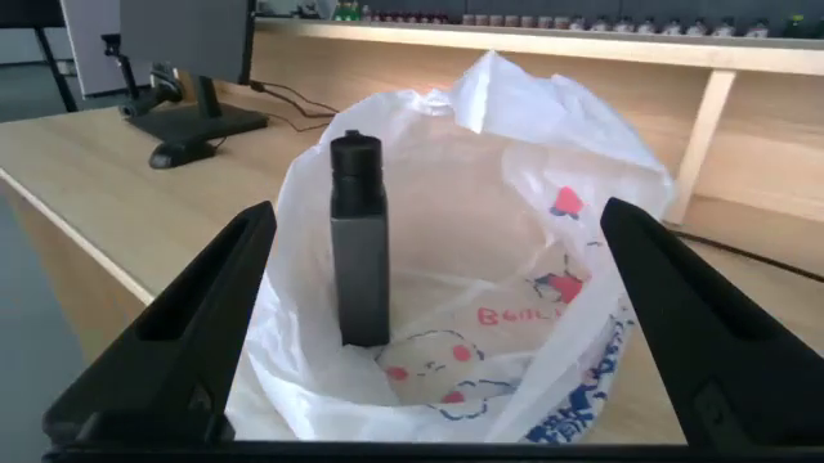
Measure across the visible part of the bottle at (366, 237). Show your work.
Physical size ~ 3.1 cm
Endpoints: (332, 239), (388, 237)
Size in the image = sqrt((388 - 332)**2 + (239 - 237)**2) = 56 px
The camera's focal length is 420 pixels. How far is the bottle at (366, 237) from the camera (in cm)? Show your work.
Distance from the camera = focal length * physical size / size in the image = 420 * 3.1 / 56 = 23.2 cm
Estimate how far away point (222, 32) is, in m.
0.596
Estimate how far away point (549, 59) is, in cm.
52.9
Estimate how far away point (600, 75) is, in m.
0.502
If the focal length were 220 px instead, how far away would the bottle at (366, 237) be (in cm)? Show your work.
Distance from the camera = focal length * physical size / size in the image = 220 * 3.1 / 56 = 12.2 cm
